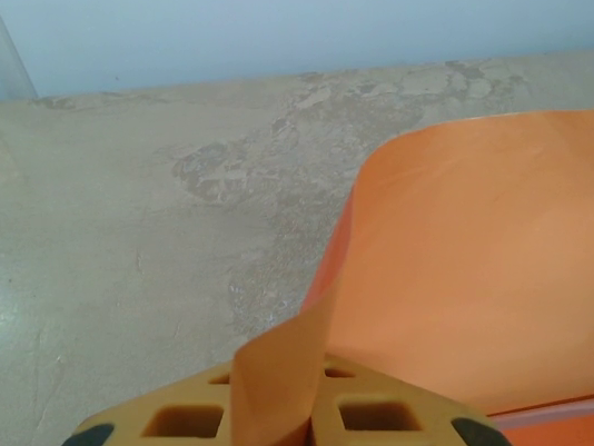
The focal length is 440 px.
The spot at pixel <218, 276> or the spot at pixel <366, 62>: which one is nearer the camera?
spot at pixel <218, 276>
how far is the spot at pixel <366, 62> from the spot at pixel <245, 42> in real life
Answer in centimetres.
15.8
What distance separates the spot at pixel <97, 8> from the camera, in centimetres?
45.6
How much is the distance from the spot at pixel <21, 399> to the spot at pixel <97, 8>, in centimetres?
40.4
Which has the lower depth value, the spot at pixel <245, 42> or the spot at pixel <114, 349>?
spot at pixel <114, 349>
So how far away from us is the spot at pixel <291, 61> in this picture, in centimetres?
53.8
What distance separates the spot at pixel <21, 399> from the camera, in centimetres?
24.0
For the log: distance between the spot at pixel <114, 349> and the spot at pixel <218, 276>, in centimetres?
8.1
